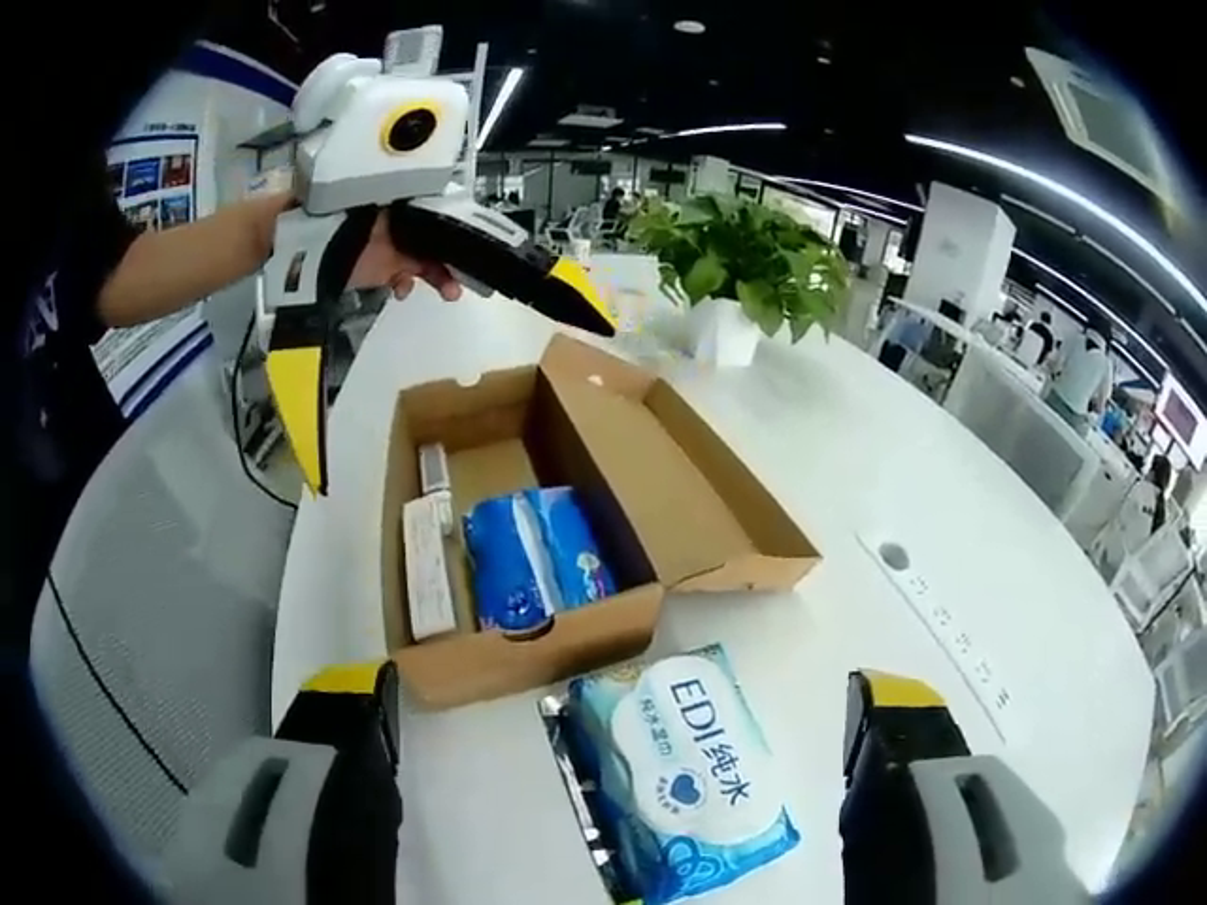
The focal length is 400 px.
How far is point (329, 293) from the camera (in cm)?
11.0
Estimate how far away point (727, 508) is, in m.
0.37
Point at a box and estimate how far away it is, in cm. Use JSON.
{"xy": [681, 517], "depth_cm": 30.5}
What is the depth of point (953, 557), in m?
0.36
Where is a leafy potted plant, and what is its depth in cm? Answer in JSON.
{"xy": [751, 272], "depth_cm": 50.8}
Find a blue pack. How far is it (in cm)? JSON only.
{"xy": [538, 566], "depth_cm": 24.4}
